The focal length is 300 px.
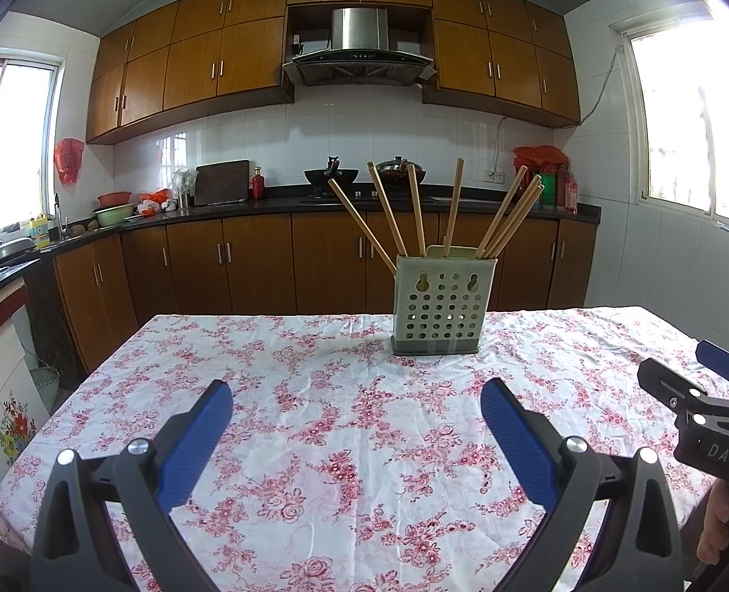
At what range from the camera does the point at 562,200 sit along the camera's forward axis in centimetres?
171.0

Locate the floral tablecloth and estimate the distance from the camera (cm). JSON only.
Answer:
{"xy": [311, 422], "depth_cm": 28.9}

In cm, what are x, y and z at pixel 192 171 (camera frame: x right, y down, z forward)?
(-121.9, -89.4, 176.3)

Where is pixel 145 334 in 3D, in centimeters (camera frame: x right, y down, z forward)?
(-39.4, 6.8, 43.6)

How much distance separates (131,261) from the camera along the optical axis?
57.51 inches

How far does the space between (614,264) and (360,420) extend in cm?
196.0

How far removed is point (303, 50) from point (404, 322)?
216.3cm

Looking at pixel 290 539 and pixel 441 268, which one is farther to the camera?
pixel 441 268

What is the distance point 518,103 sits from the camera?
4.777ft

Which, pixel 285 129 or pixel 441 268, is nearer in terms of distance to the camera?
pixel 441 268

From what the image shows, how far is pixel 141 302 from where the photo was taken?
5.106 feet

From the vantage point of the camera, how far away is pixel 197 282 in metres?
1.533

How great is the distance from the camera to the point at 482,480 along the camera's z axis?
0.213 meters

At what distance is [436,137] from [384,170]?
620mm

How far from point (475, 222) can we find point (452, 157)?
705 mm

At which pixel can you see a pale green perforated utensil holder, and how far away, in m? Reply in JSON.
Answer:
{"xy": [438, 308], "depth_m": 0.393}

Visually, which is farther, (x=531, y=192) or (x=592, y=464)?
(x=531, y=192)

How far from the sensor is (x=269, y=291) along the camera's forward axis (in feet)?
5.177

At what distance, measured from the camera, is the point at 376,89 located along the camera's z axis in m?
1.726
